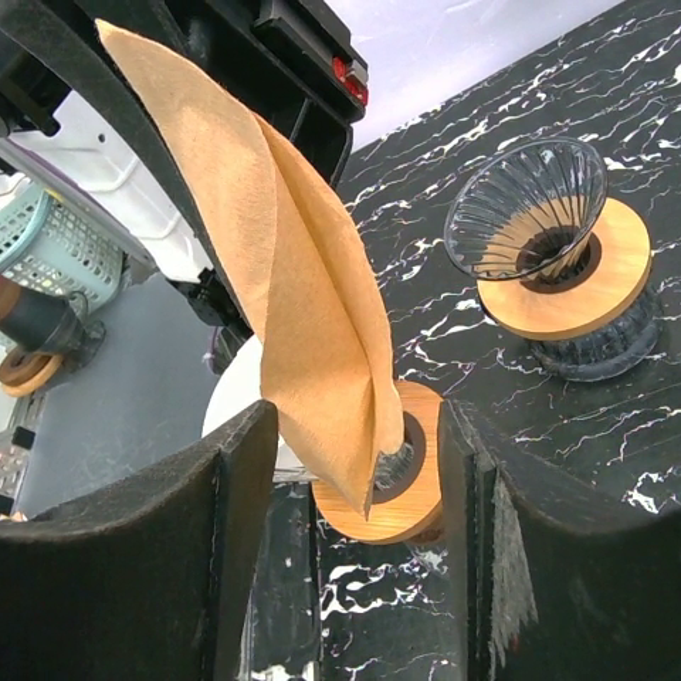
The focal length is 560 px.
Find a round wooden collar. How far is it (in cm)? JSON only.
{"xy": [563, 312], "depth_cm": 36.8}
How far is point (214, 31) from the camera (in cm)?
16.1
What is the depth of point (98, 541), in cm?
5.1
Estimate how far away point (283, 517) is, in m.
0.533
